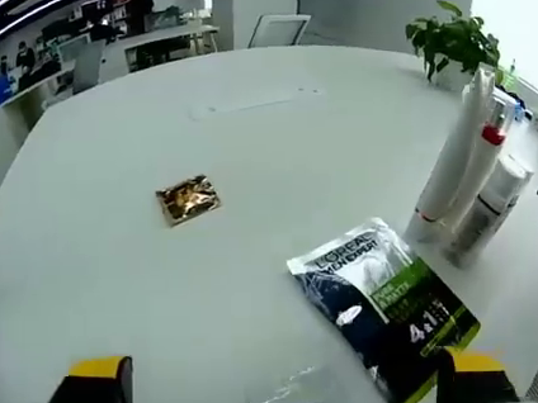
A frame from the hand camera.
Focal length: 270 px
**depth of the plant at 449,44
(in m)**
0.556 metres

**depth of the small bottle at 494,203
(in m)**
0.169 metres

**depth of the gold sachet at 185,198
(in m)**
0.289 metres

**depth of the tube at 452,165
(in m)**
0.182 metres

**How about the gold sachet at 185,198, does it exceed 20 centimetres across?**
no

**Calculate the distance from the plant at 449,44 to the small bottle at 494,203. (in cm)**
78.7 centimetres

